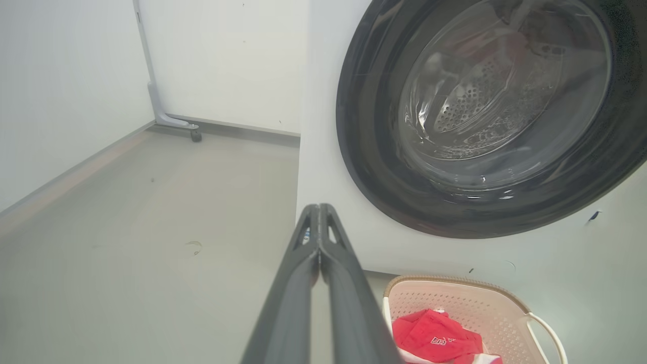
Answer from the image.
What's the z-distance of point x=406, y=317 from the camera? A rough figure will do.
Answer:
55 cm
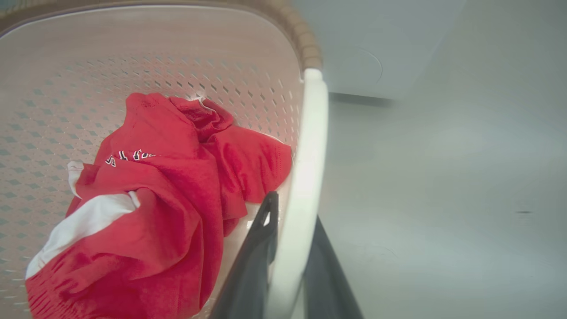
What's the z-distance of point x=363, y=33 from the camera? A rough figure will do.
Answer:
18 cm
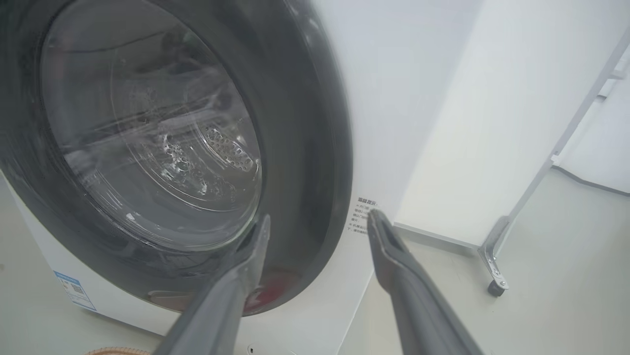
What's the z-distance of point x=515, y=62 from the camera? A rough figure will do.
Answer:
63 cm
